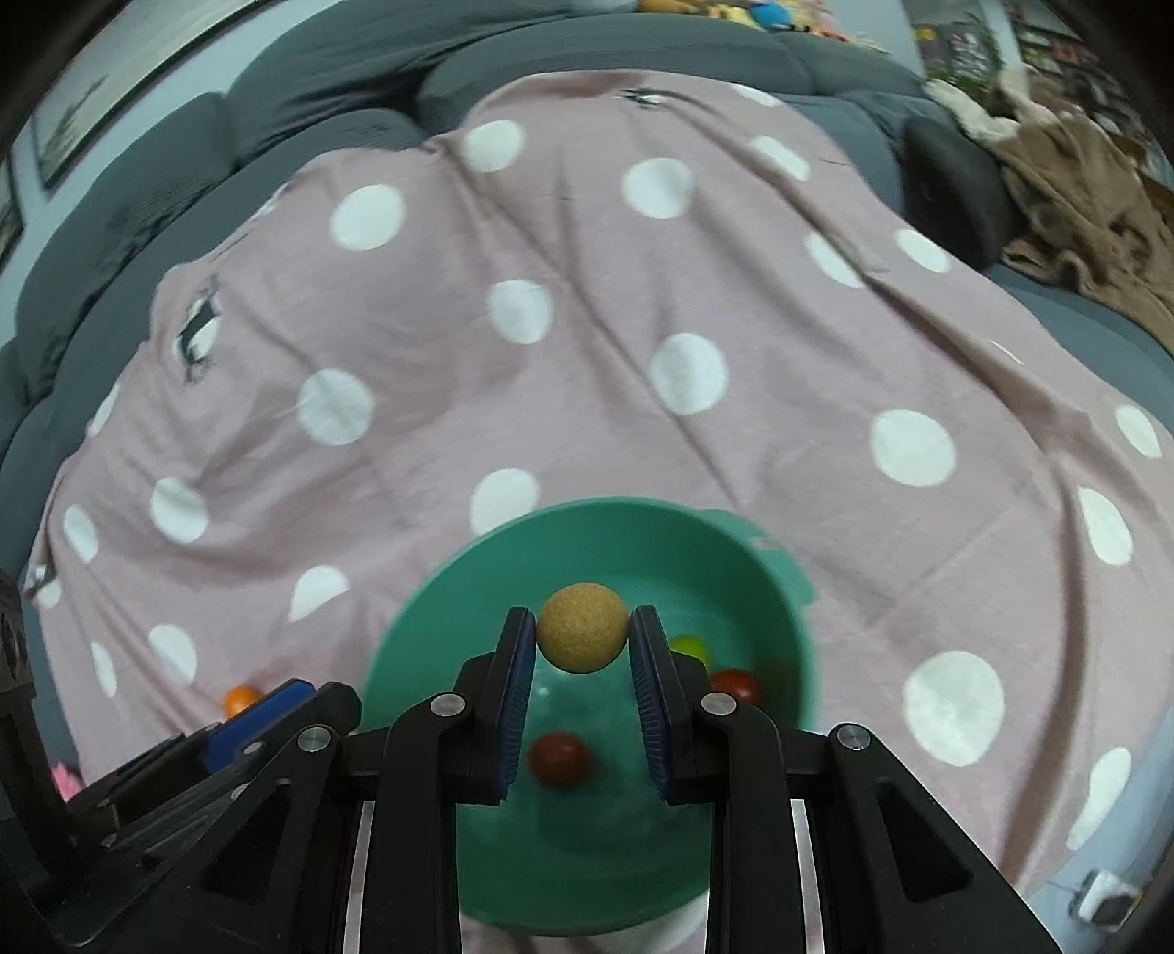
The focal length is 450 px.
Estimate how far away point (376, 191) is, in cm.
30.7
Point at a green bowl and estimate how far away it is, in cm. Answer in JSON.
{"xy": [596, 856], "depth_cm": 16.6}
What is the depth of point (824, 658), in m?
0.22
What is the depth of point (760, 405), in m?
0.33
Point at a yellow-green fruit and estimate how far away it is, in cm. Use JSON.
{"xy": [585, 617], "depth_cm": 11.6}
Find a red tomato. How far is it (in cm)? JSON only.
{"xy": [727, 677], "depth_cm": 19.8}
